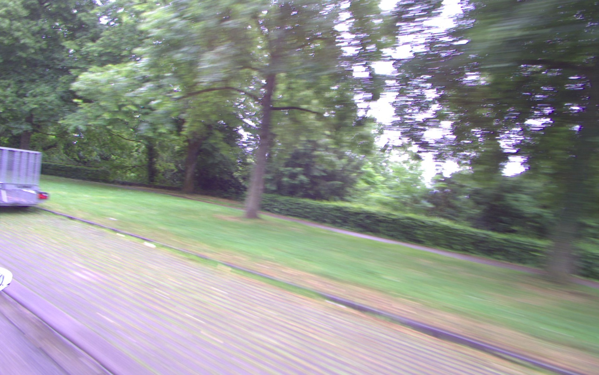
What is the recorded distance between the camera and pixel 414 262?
22.3 ft

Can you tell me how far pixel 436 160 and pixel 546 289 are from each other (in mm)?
5731

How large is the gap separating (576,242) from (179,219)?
31.0ft

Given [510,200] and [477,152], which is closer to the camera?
[477,152]

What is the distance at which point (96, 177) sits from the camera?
83.4ft

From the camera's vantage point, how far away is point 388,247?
34.6 ft

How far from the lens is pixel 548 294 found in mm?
5547

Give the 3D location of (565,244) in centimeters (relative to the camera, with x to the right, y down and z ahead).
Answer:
(534, 94, 621)

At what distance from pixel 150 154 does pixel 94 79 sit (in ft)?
76.7

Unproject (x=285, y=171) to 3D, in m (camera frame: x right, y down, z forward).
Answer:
(-0.92, -1.42, 18.34)

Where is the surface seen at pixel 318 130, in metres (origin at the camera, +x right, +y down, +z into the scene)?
(0.78, -2.73, 13.30)

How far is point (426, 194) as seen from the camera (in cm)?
1835

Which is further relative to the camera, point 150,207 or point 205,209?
point 205,209

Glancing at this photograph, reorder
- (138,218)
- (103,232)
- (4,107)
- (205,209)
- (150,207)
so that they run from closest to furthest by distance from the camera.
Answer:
1. (103,232)
2. (138,218)
3. (150,207)
4. (205,209)
5. (4,107)

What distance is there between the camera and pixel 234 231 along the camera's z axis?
8.26 m

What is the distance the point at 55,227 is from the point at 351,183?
1527 centimetres

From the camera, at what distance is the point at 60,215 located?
27.5 ft

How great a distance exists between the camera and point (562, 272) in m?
6.17

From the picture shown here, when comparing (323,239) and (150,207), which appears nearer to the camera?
(323,239)

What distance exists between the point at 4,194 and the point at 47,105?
10.5m

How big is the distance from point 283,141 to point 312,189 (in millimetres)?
8523

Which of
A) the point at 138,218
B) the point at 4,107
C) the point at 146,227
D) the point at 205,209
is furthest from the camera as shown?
the point at 4,107

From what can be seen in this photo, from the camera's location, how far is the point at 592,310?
16.0 ft
